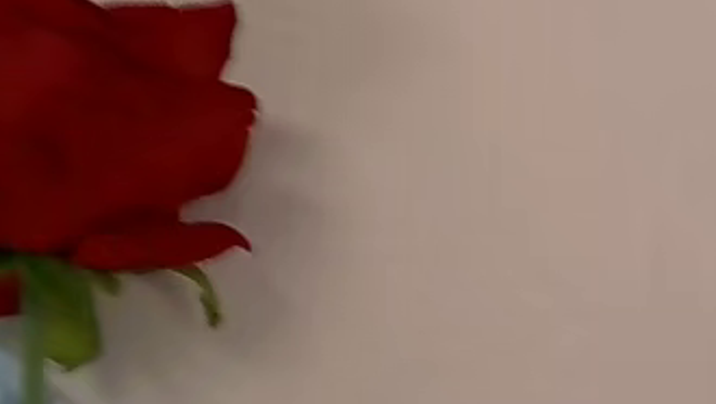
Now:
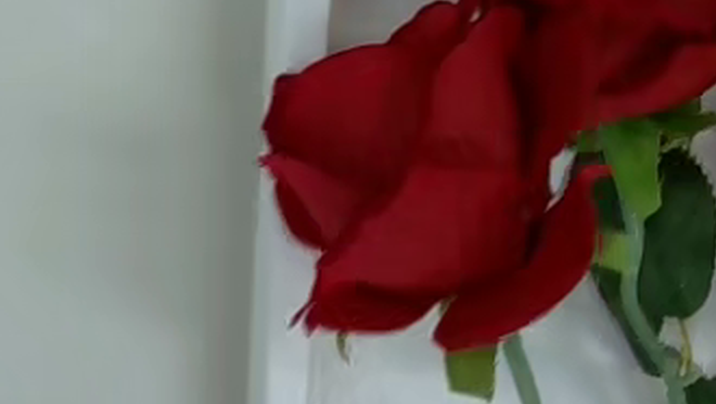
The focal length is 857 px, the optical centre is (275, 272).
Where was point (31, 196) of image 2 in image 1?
out of view
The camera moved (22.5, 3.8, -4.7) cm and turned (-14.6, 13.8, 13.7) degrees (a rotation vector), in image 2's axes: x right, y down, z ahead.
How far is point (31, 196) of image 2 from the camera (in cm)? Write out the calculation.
Same point in image 1: out of view, so can't triangulate
Depth: about 28.0 cm
